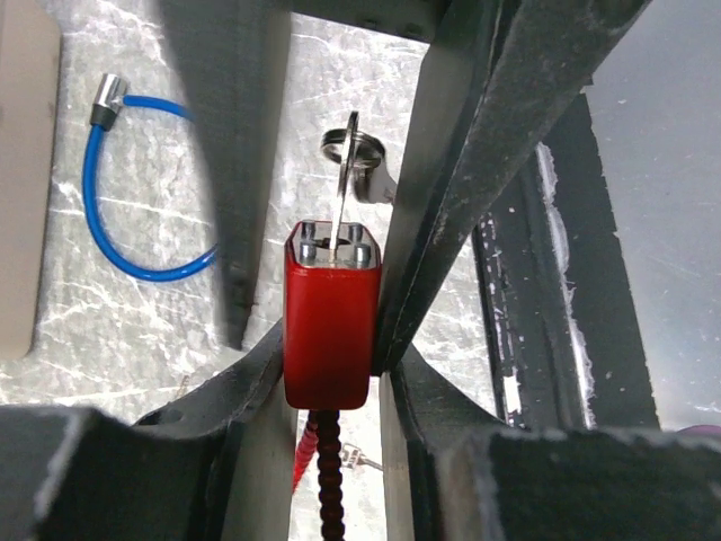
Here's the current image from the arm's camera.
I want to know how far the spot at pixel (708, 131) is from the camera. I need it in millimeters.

It's roughly 432 millimeters from the lens.

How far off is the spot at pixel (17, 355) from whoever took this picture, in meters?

0.490 meters.

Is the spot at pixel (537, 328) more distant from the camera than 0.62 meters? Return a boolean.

false

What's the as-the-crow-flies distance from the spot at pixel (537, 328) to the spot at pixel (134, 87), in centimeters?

~50.7 centimeters

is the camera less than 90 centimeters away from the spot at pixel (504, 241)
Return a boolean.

true

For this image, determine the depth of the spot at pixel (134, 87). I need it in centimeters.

55.8 centimeters.

